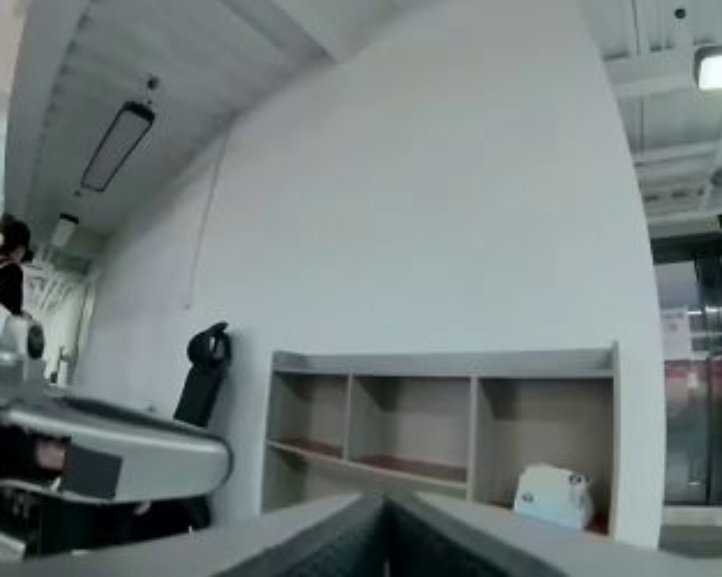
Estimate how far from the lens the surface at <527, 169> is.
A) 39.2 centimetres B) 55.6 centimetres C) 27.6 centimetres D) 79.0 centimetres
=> D) 79.0 centimetres
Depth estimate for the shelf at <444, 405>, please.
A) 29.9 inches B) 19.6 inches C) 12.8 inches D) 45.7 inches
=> A) 29.9 inches
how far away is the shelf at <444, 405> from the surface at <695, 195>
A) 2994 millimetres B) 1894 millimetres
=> A) 2994 millimetres
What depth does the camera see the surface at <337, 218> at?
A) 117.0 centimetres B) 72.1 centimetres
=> A) 117.0 centimetres
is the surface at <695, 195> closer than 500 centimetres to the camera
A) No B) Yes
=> B) Yes
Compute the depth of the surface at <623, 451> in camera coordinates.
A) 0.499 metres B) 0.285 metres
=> A) 0.499 metres
